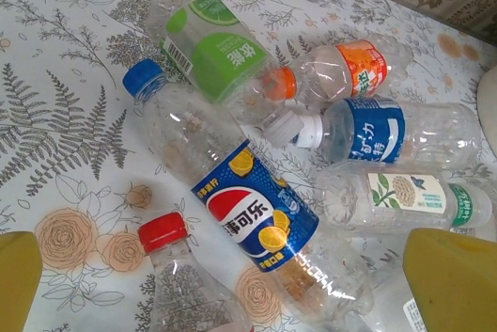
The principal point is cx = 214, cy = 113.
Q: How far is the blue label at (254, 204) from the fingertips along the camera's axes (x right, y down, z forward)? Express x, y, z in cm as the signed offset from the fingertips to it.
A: [2.4, 2.5, 14.7]
